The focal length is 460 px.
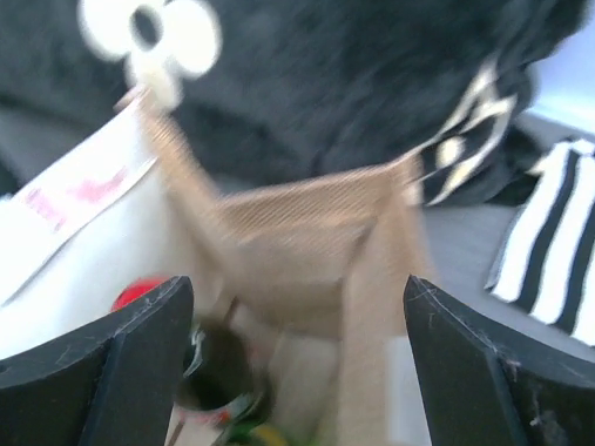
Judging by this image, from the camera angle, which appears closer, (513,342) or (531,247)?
(513,342)

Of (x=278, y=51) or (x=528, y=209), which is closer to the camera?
(x=278, y=51)

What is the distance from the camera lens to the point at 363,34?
287 millimetres

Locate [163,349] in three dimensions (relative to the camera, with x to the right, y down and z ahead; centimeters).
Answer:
(-3.6, 3.4, 12.2)

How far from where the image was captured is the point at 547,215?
438 millimetres

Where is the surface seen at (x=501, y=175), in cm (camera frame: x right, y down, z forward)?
(19.6, -4.6, 43.9)

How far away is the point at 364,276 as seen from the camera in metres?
0.22

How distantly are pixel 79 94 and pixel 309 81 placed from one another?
205 mm

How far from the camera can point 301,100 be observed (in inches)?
12.58

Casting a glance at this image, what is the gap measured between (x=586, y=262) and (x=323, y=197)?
1.137 feet

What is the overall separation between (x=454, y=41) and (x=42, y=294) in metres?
0.28

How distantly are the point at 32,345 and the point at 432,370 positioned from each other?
187 millimetres

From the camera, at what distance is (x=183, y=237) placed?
27.4 cm

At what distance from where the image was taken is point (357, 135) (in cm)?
33.8

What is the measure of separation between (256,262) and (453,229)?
276 mm

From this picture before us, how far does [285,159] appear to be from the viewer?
1.215 ft

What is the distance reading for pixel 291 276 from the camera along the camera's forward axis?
25.0 cm

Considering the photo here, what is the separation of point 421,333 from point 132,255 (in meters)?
0.17

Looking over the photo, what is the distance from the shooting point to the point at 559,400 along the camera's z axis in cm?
6.0

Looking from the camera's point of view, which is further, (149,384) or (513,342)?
(149,384)

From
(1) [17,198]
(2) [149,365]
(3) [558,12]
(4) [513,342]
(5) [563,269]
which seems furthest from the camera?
(5) [563,269]

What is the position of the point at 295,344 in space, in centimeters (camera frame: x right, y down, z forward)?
(-0.2, 10.7, 40.3)

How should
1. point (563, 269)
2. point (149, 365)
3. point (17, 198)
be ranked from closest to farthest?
point (149, 365), point (17, 198), point (563, 269)
